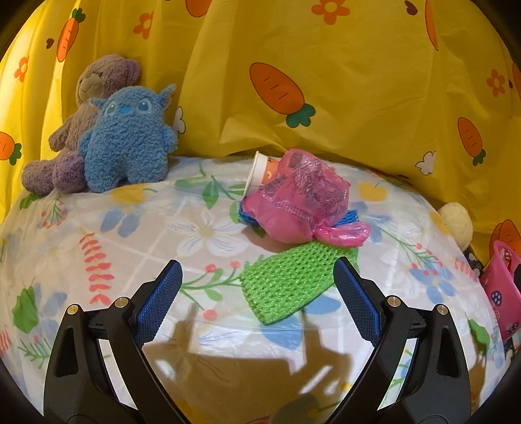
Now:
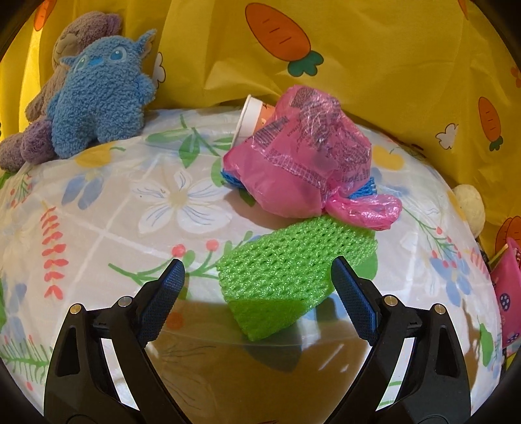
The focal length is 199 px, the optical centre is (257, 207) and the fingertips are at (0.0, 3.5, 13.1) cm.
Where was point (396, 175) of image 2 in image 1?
[380, 205]
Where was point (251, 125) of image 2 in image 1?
[259, 176]
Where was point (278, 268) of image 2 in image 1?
[283, 275]
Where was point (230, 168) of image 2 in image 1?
[248, 210]
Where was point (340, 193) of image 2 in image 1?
[325, 224]
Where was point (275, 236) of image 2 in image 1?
[280, 255]
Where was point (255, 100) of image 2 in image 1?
[262, 156]
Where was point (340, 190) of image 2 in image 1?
[325, 222]
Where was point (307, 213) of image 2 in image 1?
[302, 239]
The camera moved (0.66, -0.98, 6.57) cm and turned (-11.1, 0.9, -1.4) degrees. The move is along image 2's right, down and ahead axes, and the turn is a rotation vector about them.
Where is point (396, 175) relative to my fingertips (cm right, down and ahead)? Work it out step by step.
Match in image 1: (380, 205)
Lens distortion: too large to triangulate
Depth ≈ 25.5 cm
Right of the camera ≈ 21.9 cm
Down from the camera ≈ -5.1 cm
From the fingertips = (right, down, depth) - fingertips = (21.9, -5.1, 25.5) - (0.0, 3.5, 13.1) = (21.9, -8.6, 12.4) cm
Would closing now pinch that exact spot? no
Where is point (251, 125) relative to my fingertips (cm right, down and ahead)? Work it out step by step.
Match in image 1: (259, 176)
Lens distortion: too large to triangulate
Depth ≈ 18.6 cm
Right of the camera ≈ -0.7 cm
Down from the camera ≈ -8.2 cm
From the fingertips = (right, down, depth) - fingertips = (-0.7, -8.2, 18.6) - (0.0, 3.5, 13.1) = (-0.7, -11.7, 5.5) cm
Would closing now pinch that exact spot? no
